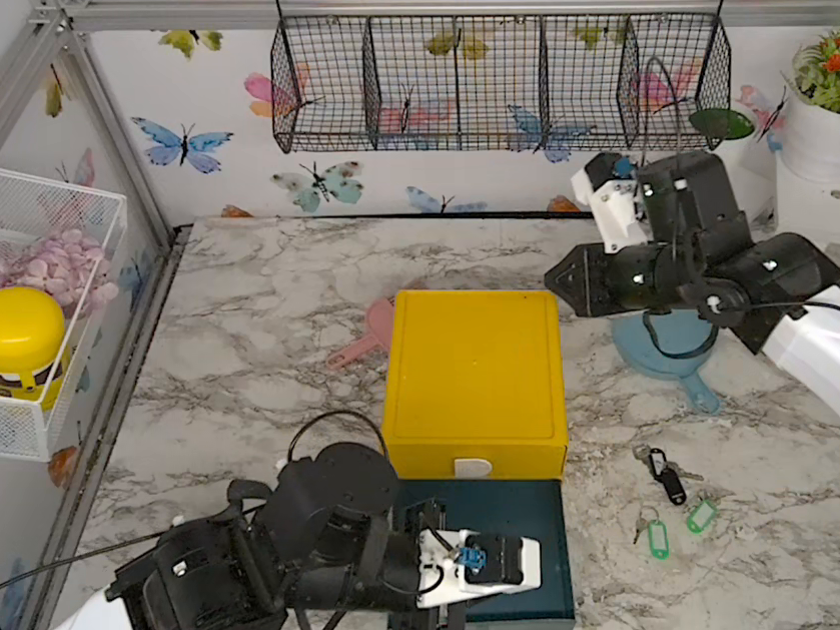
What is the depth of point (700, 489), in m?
0.954
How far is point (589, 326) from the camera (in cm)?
112.5
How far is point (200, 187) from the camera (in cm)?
119.9
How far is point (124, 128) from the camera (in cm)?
109.9
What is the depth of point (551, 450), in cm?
75.2
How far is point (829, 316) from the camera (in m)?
0.518
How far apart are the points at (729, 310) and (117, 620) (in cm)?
44.3
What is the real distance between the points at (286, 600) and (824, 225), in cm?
75.8
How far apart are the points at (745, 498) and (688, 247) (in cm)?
49.3
